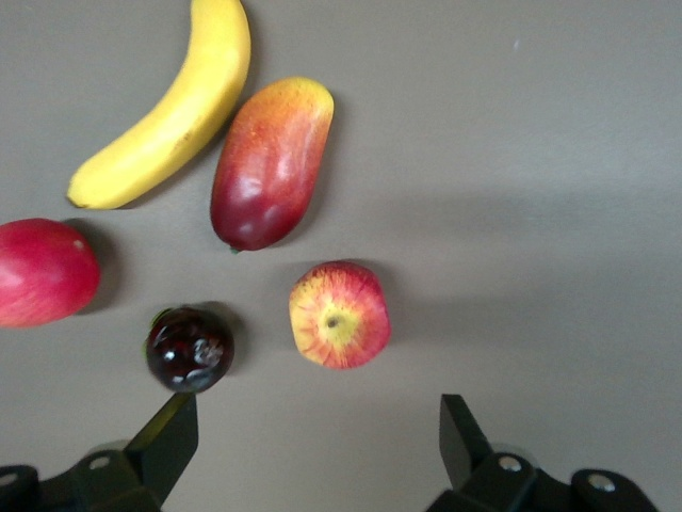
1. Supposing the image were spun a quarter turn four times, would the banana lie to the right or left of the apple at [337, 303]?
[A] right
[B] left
B
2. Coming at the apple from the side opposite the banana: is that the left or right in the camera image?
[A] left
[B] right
B
